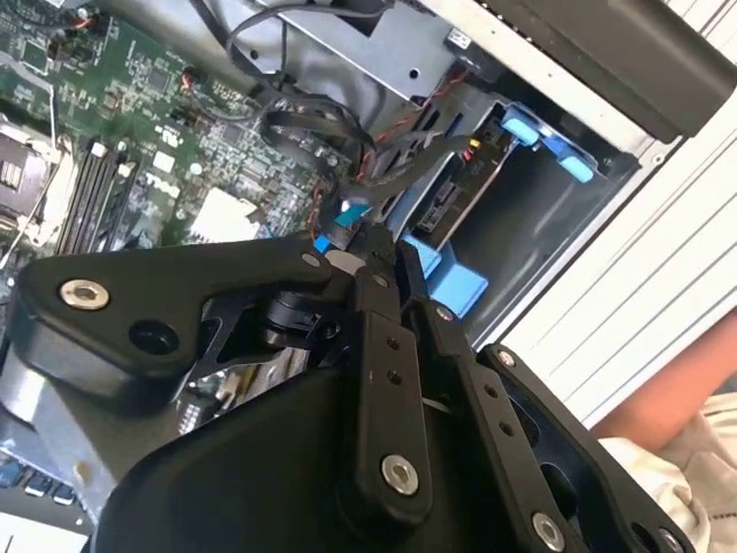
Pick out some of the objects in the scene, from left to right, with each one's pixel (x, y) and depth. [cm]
green circuit board: [116, 85], 31.1 cm
black cable bundle: [285, 122], 31.9 cm

